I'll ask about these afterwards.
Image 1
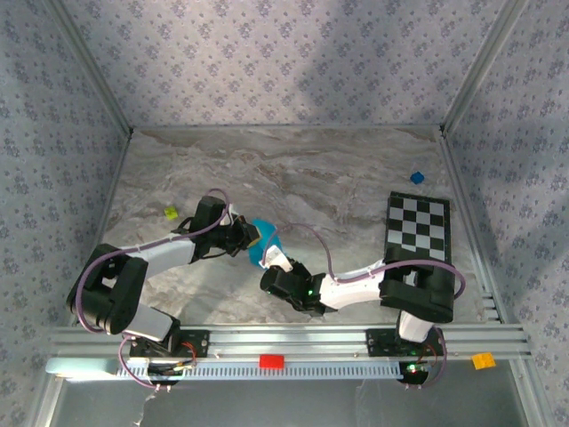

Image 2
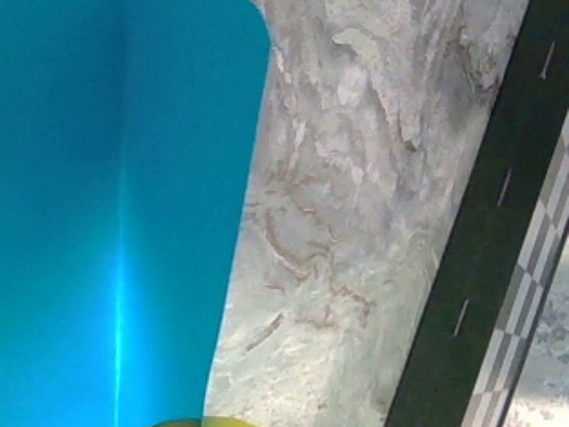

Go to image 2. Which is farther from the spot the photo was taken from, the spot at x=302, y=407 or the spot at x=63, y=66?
The spot at x=302, y=407.
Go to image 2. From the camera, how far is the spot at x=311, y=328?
Roughly 11.5 inches.
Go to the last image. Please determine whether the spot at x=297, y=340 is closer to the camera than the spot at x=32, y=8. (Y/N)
N.
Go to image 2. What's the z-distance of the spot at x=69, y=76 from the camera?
Roughly 5.2 inches.
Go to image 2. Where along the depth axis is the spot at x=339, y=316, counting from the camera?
Roughly 12.5 inches.
